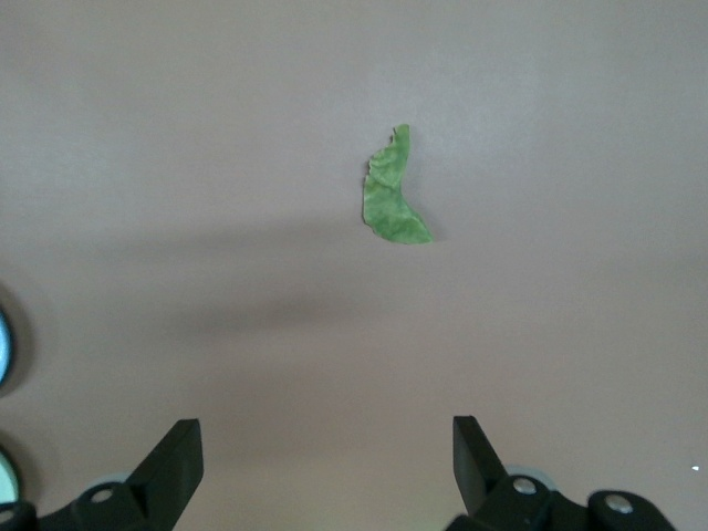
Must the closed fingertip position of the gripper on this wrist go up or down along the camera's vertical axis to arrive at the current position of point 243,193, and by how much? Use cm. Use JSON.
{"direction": "up", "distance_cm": 15.1}

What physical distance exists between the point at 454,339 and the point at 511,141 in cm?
25.8

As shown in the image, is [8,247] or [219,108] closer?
[219,108]

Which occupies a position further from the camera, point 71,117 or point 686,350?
point 686,350

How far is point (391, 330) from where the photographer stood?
1.852 ft

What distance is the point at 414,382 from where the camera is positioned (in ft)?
1.90

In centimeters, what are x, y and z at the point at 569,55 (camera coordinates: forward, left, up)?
(48.8, -24.4, 24.3)

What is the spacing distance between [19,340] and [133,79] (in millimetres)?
383

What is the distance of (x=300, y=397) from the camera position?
588 mm

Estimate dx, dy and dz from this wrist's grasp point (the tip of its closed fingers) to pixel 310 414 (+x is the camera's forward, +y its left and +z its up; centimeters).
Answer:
(43.0, 5.4, -14.4)

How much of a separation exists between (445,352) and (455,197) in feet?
0.67

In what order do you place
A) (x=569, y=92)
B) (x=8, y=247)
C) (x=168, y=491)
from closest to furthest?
(x=168, y=491)
(x=569, y=92)
(x=8, y=247)

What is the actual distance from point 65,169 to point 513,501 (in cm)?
60.9

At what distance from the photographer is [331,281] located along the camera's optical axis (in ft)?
1.81

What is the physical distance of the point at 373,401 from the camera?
58.7cm

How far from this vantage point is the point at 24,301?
56.3 centimetres

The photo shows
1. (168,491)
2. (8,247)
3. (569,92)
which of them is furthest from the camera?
(8,247)

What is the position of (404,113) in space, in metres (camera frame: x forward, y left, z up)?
(0.505, -0.056, 0.182)

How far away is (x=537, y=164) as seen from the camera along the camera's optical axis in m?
0.52

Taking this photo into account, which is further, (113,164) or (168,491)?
(113,164)

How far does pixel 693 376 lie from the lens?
573mm

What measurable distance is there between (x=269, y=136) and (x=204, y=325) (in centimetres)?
26.0

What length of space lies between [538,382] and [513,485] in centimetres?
52.7

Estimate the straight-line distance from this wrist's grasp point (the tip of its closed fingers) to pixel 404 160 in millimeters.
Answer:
400

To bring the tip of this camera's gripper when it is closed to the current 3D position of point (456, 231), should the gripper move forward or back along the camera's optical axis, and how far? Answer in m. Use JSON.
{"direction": "forward", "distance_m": 0.371}

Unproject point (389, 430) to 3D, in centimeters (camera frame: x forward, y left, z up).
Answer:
(59.7, -4.7, -22.9)

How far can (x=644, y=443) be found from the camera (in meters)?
0.60
